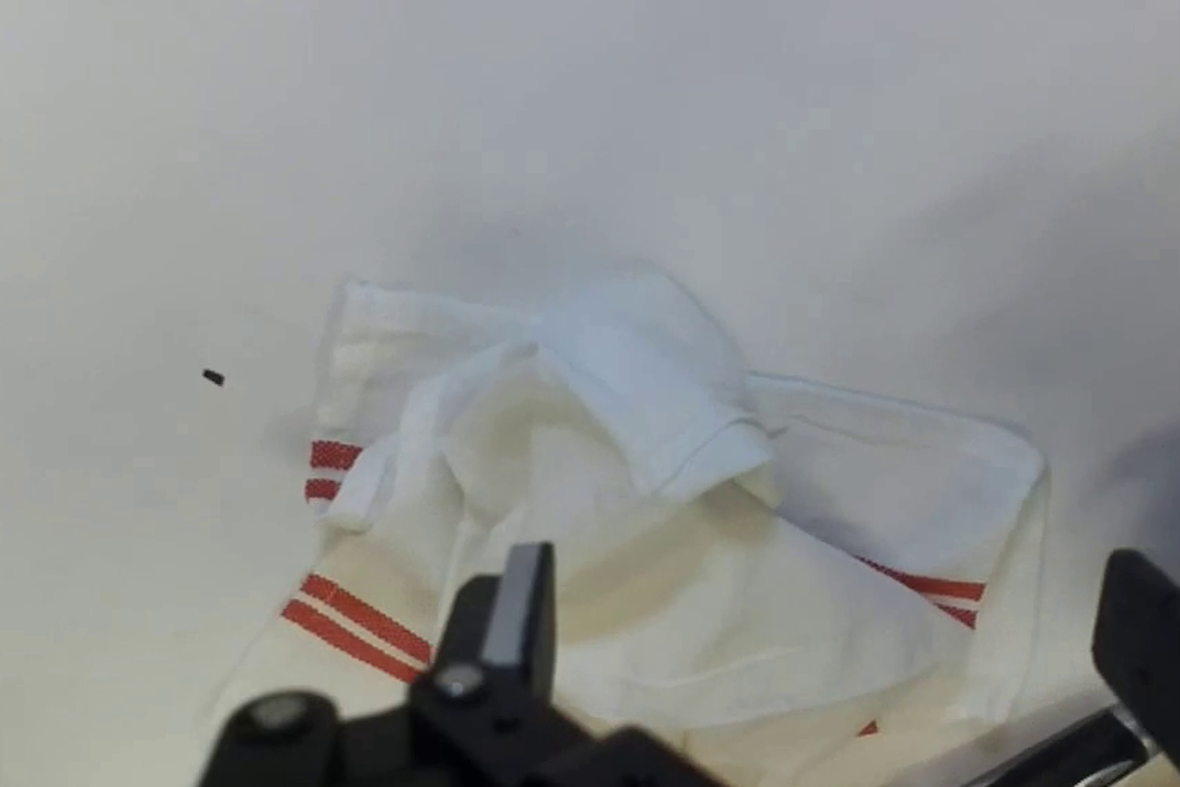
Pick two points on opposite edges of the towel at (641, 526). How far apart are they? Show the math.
Real size ≈ 30.3 cm
Opposite edges: (309, 463), (1033, 601)
Size in pixels = √((1033 − 309)² + (601 − 463)²) = 737 px
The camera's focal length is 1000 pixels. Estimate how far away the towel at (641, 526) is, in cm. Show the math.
Distance from the camera = focal length × real size ÷ size in pixels = 1000 × 30.3 ÷ 737 = 41.1 cm
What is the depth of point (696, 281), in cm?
35.4
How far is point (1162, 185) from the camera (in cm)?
35.3
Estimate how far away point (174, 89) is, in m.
0.31
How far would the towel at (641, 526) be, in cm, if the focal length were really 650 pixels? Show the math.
Distance from the camera = focal length × real size ÷ size in pixels = 650 × 30.3 ÷ 737 = 26.7 cm
